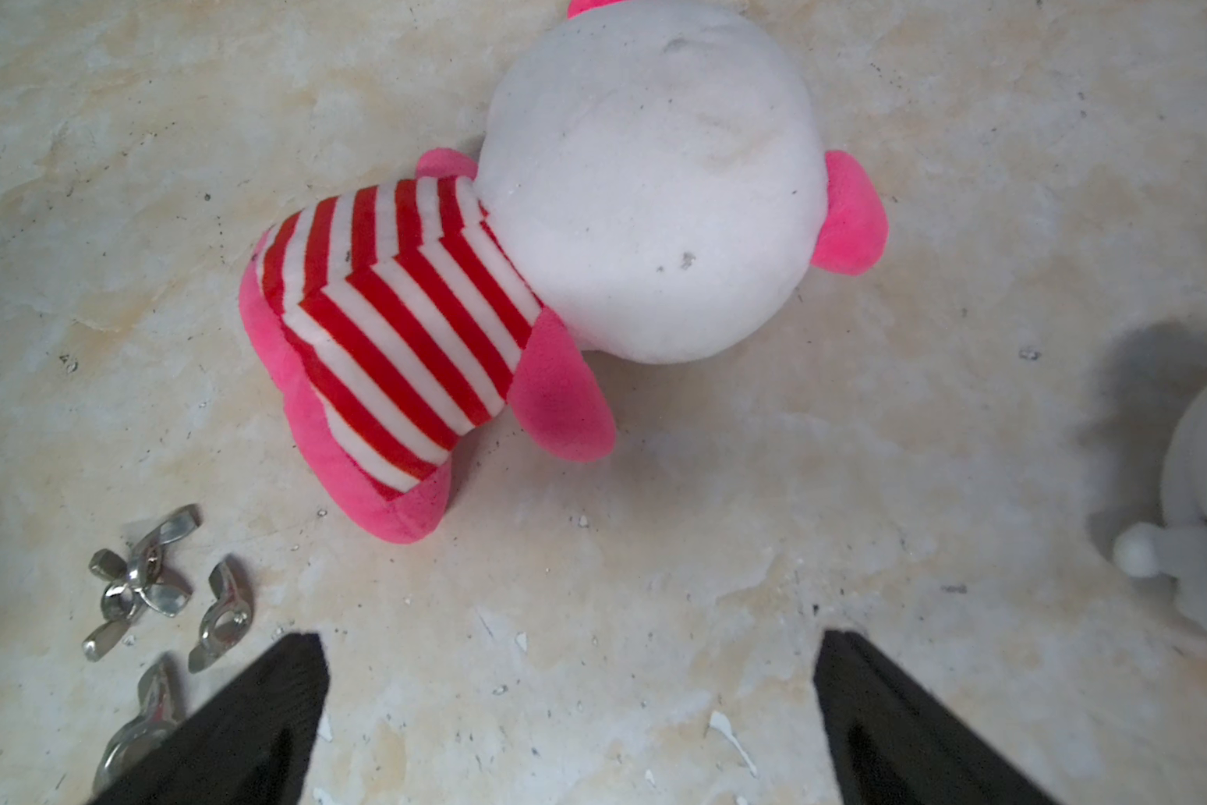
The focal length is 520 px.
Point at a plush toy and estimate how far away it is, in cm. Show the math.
Position in the image: (643, 216)
Edge pixels: (292, 430), (796, 73)
Size in pixels = √((796 − 292)² + (430 − 73)²) = 618 px
Real size ≈ 16.9 cm
Distance from the camera = focal length × real size / size in pixels = 520 × 16.9 / 618 = 14.2 cm
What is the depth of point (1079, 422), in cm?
18.5
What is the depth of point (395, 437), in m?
0.14
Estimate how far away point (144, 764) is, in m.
0.07
